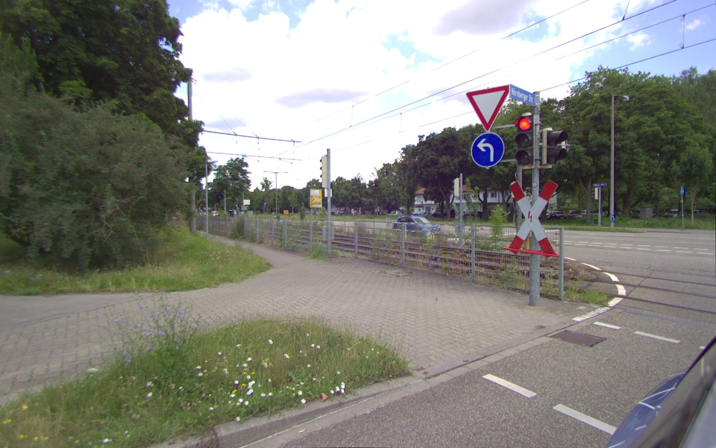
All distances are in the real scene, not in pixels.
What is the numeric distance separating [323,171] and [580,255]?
384 inches

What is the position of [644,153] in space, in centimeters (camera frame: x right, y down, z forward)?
(2872, -631, 3652)

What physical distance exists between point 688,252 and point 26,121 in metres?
21.1

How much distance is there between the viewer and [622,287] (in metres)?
7.64

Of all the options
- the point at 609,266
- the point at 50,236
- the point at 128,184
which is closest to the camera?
the point at 50,236

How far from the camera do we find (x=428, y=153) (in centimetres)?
5119

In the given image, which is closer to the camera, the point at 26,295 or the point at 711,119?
the point at 26,295

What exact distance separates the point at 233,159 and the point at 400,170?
34.7 metres

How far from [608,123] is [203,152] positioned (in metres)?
37.5

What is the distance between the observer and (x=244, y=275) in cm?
887

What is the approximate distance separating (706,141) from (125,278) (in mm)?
50021

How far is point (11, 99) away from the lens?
743cm

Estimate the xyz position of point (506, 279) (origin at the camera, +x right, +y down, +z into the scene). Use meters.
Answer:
(3.47, 1.30, 8.37)

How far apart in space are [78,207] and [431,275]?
7837 millimetres

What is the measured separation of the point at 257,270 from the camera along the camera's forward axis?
944 cm

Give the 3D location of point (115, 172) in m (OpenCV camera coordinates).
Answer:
(-5.42, -1.03, 8.43)

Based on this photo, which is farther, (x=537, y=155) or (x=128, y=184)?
(x=537, y=155)

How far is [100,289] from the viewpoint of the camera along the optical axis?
23.2ft

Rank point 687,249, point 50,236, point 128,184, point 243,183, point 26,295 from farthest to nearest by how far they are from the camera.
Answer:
point 243,183 → point 687,249 → point 128,184 → point 50,236 → point 26,295

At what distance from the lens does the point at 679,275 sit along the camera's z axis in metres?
9.11

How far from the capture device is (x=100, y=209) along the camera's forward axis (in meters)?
8.53

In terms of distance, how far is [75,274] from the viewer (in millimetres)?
8195

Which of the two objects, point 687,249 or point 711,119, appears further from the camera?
point 711,119
